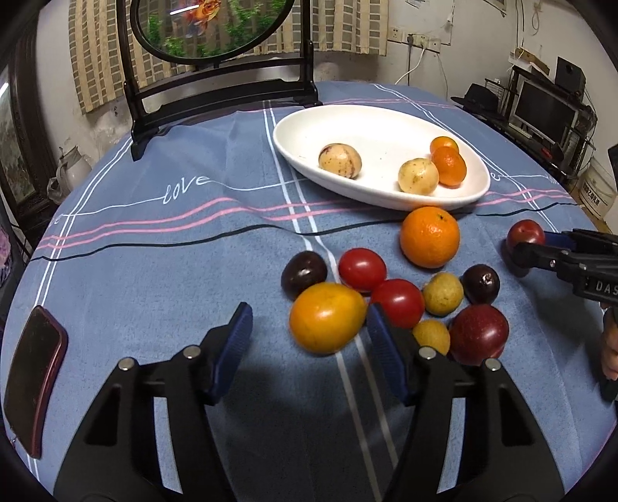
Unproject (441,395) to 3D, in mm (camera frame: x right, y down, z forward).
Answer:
(39, 44, 51)

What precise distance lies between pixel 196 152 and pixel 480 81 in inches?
64.68

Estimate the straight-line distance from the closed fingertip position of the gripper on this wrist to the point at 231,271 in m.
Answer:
0.06

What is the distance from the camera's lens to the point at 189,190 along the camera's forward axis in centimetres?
21.0

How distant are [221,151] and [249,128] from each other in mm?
83

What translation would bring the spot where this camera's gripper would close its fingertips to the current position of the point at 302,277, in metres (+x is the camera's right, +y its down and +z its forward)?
(-0.004, -0.016, 0.003)

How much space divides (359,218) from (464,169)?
0.456 feet

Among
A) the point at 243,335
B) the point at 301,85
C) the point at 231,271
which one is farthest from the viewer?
the point at 301,85

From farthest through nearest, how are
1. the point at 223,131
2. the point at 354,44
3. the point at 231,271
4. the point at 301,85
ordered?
the point at 354,44 → the point at 301,85 → the point at 223,131 → the point at 231,271

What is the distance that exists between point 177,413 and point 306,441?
0.08m

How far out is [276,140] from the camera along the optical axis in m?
0.21

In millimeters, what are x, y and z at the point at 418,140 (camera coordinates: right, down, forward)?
(157, -150, 291)

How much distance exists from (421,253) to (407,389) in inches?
4.12

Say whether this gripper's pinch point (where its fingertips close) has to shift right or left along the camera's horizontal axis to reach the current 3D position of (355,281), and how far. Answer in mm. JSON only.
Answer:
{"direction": "right", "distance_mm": 27}

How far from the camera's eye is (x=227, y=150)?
0.899ft

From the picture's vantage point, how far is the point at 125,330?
0.12 m

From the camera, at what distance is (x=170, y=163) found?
26.8 centimetres

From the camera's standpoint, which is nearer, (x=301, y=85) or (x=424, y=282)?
(x=424, y=282)

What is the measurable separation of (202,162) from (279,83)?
0.809 ft

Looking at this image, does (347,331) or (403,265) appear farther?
(403,265)

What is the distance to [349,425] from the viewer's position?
93mm

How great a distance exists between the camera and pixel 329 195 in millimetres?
213

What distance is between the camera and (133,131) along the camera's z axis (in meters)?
0.30

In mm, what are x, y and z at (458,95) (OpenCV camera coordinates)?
(888, -887, 992)

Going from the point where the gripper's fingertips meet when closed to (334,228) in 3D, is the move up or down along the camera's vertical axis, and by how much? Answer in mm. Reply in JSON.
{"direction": "up", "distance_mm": 48}

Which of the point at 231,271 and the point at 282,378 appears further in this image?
the point at 231,271

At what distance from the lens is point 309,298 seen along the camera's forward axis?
4.34 inches
